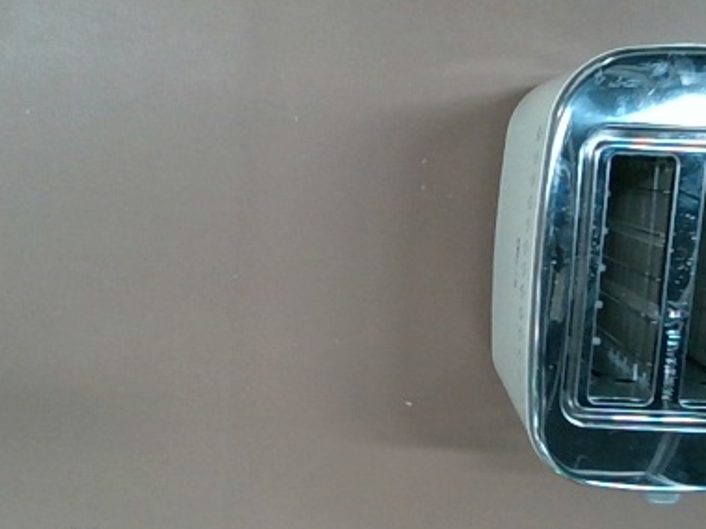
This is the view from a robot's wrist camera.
Operator: For this photo, is the cream toaster @ 679,270 or the spot at pixel 575,0 closer to the camera? Format: JSON
Robot: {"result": "cream toaster @ 679,270"}
Operator: Does the spot at pixel 610,322 or the spot at pixel 378,88 sit farther from the camera? Format: JSON
Robot: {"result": "spot at pixel 378,88"}
Operator: Checking: how far is the spot at pixel 90,338 from my camera right now? [centimeters] Format: JSON
Robot: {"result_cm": 59.4}
Operator: I want to know how far the cream toaster @ 679,270 is from the spot at pixel 430,264. [centimeters] Format: JSON
Robot: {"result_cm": 21.5}
Operator: please estimate depth for the spot at pixel 285,52
[centimeters] Format: JSON
Robot: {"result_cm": 55.6}
Operator: Depth to the spot at pixel 430,264, please. [centimeters] Format: JSON
Robot: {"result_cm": 57.3}
Operator: For this image, determine the depth of the spot at pixel 396,67. [centimeters] Format: JSON
Robot: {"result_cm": 55.3}
